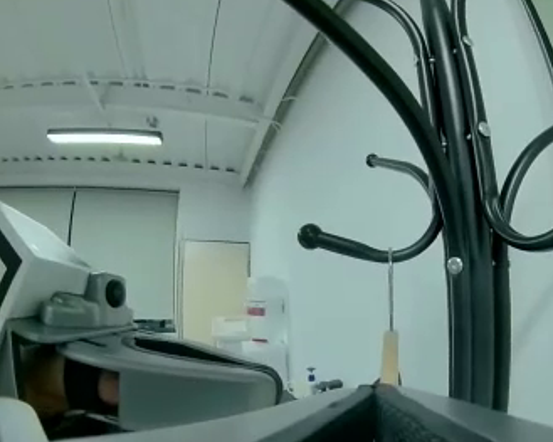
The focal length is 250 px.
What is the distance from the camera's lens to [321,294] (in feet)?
3.820

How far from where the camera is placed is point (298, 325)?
4.842 feet

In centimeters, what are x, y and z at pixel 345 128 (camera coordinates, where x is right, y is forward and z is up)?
(29.0, 111.5, 42.7)

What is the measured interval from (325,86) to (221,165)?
284.5cm

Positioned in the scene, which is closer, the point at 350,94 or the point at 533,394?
the point at 533,394

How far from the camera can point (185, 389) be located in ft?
0.339

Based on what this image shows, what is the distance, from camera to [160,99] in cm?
235.6

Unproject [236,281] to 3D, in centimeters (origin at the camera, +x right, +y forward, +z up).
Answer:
(-56.9, 354.5, -80.6)

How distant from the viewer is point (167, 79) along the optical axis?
2250 millimetres

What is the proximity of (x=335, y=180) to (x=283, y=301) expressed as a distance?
3.140 ft

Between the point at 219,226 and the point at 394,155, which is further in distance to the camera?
the point at 219,226

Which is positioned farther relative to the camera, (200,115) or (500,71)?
(200,115)

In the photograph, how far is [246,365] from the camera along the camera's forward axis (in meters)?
0.127

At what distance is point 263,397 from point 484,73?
0.757 meters

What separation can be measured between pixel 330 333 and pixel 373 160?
894mm

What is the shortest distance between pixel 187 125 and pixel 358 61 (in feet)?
10.550

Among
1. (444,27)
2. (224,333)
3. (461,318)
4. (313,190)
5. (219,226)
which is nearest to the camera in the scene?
(461,318)

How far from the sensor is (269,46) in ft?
5.912

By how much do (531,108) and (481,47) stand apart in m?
0.247

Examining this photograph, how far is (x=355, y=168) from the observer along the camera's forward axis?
3.229 feet

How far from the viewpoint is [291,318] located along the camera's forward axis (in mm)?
1613

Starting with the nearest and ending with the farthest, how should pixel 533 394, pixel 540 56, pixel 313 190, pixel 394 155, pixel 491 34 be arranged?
pixel 533 394
pixel 540 56
pixel 491 34
pixel 394 155
pixel 313 190

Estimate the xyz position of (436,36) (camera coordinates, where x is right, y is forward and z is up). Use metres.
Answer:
(0.125, 0.177, 0.175)
